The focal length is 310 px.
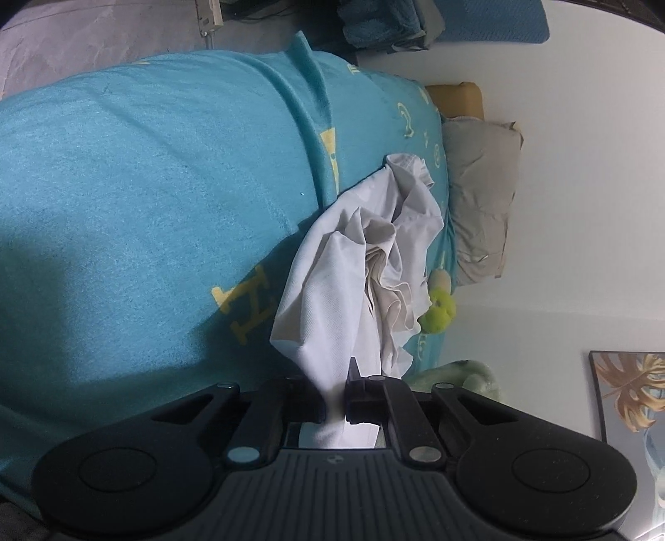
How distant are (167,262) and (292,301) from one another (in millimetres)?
66

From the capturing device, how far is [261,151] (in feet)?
0.624

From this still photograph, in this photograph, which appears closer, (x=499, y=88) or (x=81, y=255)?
(x=81, y=255)

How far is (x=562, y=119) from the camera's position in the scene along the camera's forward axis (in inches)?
34.56

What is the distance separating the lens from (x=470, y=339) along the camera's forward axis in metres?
1.415

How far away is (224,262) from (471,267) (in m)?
1.217

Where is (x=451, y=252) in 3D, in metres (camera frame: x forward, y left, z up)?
(1.151, -0.457, 0.148)

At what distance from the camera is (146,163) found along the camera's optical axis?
0.389ft

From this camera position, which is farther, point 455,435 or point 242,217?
point 242,217

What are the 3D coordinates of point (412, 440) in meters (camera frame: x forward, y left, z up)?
(0.065, -0.018, -0.035)

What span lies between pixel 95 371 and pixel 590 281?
1.801m

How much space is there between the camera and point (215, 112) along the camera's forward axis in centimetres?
15.6

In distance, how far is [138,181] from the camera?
0.380 feet

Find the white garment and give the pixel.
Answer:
(353, 266)

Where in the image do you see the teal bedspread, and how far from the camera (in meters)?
[145, 187], 0.119 meters

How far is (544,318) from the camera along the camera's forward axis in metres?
1.379

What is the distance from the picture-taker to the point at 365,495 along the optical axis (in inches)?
1.90

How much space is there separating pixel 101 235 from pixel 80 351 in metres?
0.049
